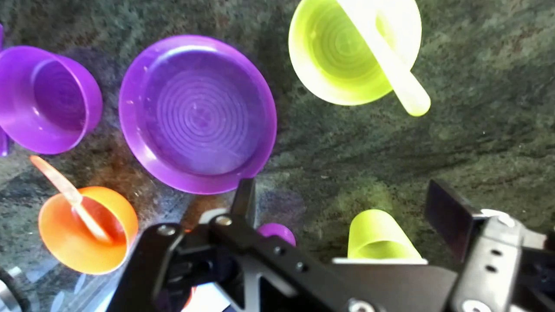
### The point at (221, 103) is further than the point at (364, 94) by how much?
The gap is 0.056 metres.

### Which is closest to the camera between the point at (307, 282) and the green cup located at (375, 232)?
The point at (307, 282) is nearer the lens.

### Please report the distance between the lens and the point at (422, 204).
Estimated at 0.388 metres.

